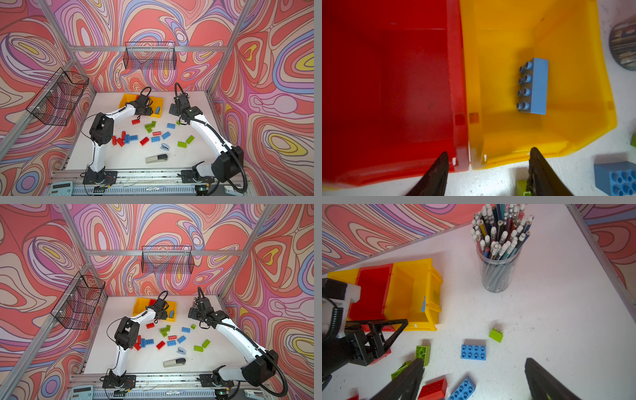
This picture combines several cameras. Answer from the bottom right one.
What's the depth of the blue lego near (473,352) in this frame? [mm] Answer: 280
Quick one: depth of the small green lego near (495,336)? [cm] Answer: 26.8
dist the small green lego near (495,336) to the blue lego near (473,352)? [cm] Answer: 7.0
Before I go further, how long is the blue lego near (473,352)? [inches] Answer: 2.5
